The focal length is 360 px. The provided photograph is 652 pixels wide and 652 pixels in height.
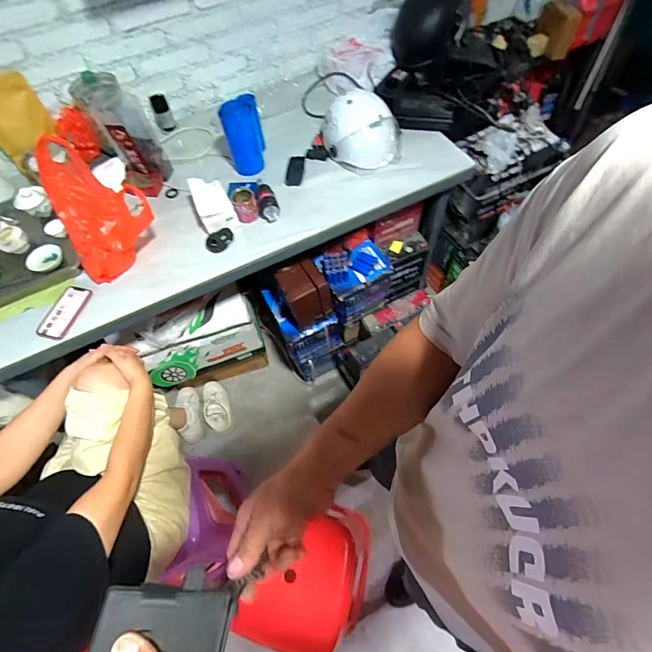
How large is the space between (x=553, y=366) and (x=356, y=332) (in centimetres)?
119.3

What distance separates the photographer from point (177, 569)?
89.8 centimetres

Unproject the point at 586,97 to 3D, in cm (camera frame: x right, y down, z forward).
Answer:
(125.3, -109.5, 179.1)

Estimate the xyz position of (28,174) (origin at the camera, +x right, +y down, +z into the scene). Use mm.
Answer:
(-910, -462, 1122)

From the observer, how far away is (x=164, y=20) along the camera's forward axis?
44.81 inches

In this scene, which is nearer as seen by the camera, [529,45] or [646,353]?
[646,353]

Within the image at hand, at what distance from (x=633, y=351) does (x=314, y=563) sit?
91.0 cm

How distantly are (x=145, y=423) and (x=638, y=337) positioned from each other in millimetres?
805

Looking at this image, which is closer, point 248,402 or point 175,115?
point 175,115

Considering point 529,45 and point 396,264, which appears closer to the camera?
point 396,264

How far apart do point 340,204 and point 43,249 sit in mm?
801

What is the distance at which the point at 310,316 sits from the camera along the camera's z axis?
122.3 centimetres

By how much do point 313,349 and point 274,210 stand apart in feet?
1.799

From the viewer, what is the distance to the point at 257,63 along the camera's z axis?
132.2 cm

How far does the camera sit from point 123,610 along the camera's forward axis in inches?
10.51

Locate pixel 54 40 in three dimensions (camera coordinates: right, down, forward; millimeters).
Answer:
(-756, -791, 1037)

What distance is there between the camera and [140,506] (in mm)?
761

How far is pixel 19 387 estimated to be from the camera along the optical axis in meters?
1.012

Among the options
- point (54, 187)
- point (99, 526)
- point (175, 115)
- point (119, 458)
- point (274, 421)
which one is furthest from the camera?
point (274, 421)

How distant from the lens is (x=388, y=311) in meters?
1.354

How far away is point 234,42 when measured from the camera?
4.053ft

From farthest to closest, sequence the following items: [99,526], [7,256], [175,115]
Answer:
[175,115], [7,256], [99,526]

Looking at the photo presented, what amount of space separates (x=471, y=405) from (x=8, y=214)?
138.8 cm
